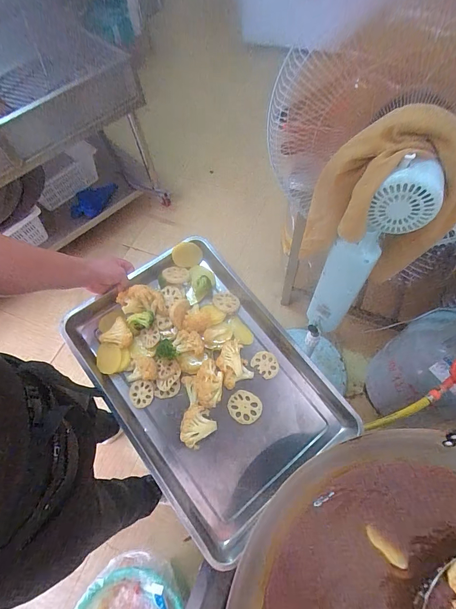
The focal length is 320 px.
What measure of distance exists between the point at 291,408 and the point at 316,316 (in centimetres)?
23.9

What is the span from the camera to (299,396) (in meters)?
0.674

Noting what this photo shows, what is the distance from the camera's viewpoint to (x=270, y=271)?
51.31 inches

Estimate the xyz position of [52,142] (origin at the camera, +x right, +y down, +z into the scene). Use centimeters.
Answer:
(-59.5, -54.8, 106.8)

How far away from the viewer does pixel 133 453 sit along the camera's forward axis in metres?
1.216

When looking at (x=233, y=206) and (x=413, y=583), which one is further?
(x=233, y=206)

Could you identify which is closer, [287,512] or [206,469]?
[287,512]

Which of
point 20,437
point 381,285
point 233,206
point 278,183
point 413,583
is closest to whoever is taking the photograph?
point 20,437

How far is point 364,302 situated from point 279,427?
2.248 feet

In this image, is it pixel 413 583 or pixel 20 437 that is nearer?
pixel 20 437

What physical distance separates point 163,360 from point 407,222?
503 millimetres

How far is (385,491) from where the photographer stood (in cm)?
50.2

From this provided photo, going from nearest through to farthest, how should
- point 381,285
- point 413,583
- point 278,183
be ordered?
point 413,583, point 278,183, point 381,285

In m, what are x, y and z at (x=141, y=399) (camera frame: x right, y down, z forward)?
(-0.180, 0.198, 0.658)

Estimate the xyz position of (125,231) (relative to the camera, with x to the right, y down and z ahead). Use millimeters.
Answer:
(-484, -344, 1497)

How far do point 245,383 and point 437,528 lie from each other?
386 millimetres

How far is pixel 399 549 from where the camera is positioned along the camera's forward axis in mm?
475

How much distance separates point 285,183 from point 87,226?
0.865m

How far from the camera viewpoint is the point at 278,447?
0.657 metres

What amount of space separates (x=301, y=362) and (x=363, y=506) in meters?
0.276

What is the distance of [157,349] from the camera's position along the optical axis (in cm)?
66.7

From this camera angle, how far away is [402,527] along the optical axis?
486mm

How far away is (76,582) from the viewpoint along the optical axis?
1.031 m
